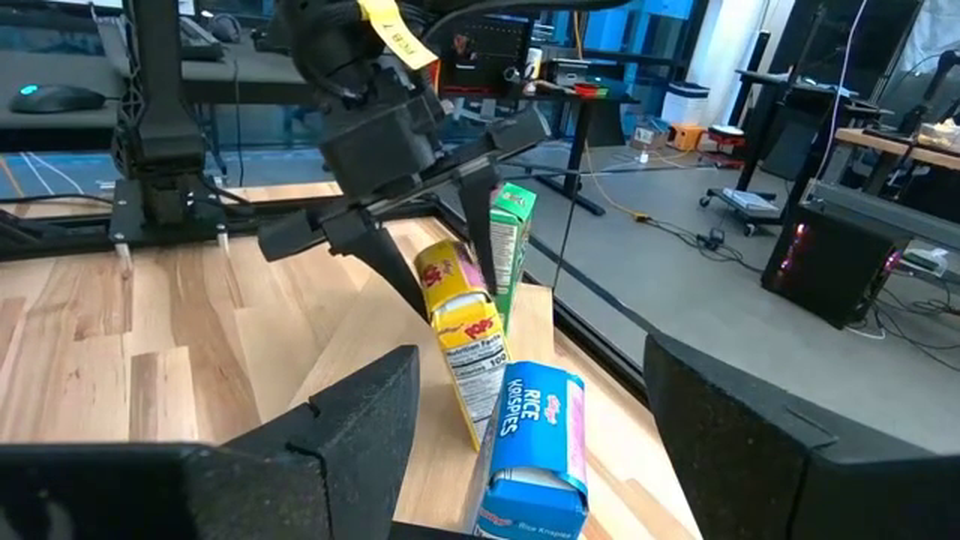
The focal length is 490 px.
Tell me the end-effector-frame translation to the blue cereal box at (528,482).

right 0.1 inches / down 2.9 inches / forward 1.5 inches

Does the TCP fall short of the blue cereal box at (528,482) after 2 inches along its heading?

no

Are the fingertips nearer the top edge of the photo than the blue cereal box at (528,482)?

yes

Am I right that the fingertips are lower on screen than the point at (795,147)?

yes

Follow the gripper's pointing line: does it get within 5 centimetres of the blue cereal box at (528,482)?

no

